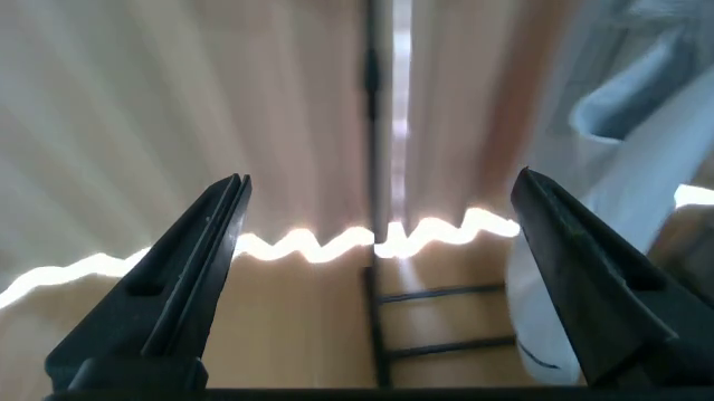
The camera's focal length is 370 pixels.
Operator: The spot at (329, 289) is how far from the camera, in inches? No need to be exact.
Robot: 45
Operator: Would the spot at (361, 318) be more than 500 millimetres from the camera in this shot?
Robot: yes
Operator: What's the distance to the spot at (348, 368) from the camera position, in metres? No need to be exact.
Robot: 0.98
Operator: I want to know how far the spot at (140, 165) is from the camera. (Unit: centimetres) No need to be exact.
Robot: 89
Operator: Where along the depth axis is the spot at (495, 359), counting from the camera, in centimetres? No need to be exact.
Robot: 97
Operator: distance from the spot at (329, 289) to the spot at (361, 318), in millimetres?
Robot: 139
